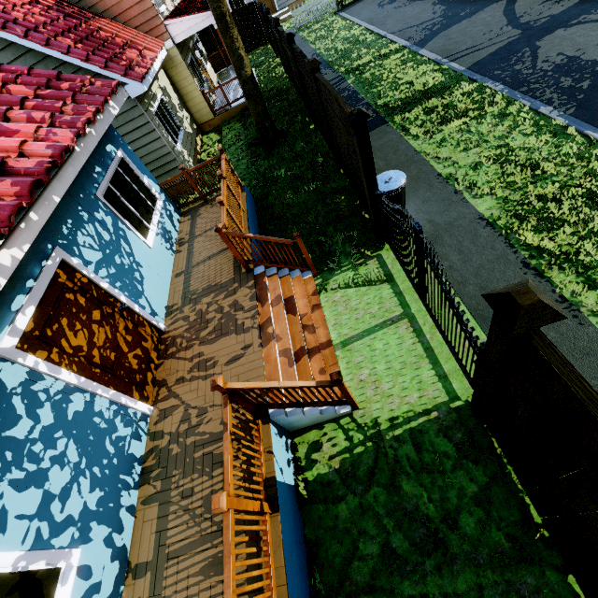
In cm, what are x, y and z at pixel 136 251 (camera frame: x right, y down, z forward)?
(-321, -93, 592)

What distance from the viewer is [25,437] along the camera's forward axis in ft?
10.1

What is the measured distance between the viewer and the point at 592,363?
384cm

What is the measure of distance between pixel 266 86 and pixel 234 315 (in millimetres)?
14412

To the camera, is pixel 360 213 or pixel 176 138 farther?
pixel 176 138

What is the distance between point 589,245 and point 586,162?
92.1 inches

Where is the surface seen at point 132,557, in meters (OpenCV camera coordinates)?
(-2.01, 3.11, 3.60)

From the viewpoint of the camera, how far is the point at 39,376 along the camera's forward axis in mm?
3406

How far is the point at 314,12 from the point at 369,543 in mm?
26896

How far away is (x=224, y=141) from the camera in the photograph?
1259 cm

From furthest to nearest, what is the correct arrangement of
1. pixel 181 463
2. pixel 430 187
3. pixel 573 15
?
pixel 573 15, pixel 430 187, pixel 181 463

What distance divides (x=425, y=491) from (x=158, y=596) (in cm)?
323

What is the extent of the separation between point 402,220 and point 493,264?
2065mm

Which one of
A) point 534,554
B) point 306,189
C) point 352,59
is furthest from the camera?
point 352,59

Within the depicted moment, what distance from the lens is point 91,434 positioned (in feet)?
12.2

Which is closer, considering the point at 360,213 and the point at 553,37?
the point at 360,213

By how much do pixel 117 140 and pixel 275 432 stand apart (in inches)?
278

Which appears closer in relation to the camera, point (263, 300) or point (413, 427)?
point (413, 427)

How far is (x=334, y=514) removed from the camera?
3791 millimetres

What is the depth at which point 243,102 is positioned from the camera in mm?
13672

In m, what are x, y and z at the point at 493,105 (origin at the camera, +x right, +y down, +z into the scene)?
(5.02, -4.99, 7.70)

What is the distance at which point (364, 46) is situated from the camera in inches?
547

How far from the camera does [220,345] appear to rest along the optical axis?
5066 mm
